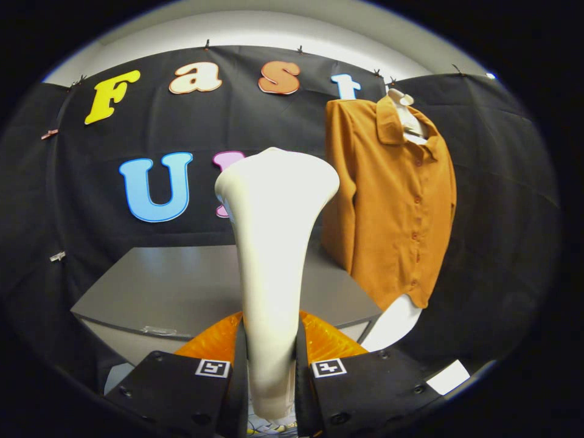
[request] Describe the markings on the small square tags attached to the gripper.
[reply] Black-and-white blocky square patterns
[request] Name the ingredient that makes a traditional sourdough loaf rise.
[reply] Sourdough starter (wild yeast)
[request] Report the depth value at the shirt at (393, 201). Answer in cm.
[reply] 38.8cm.
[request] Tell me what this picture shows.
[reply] A wide-angle view from a gripper shows a white object in front of a grey surface, with a hanging orange-brown shirt and colourful letters on a black cloth backdrop.
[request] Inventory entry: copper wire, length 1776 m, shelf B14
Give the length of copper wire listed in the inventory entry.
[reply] 1776 m
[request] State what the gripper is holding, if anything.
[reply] It is holding a smooth white object with a narrow body and a wider top.
